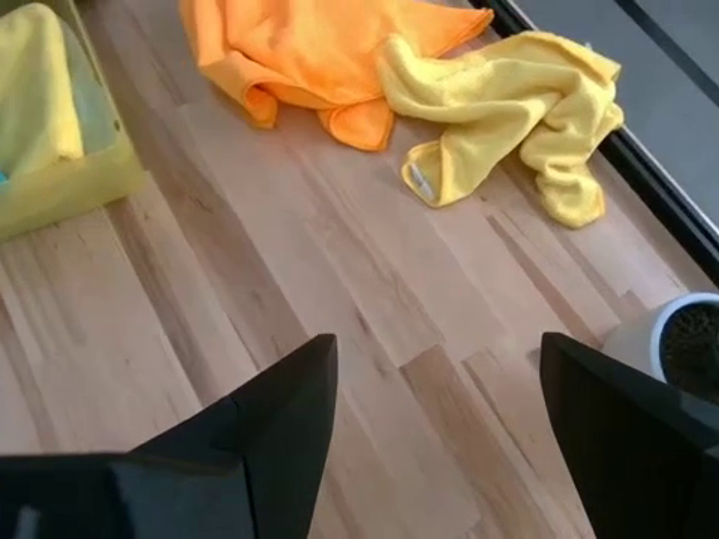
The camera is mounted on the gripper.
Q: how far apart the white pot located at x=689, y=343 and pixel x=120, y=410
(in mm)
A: Looks like 392 mm.
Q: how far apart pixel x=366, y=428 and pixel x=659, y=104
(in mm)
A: Looks like 1801 mm.
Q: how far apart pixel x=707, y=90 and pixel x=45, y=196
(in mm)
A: Looks like 2076 mm.
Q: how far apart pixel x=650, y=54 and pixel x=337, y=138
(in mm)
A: Looks like 1829 mm.
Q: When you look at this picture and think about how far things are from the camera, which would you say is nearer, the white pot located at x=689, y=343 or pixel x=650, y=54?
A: The white pot located at x=689, y=343 is nearer the lens.
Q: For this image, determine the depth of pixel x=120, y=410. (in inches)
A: Around 13.7 in.
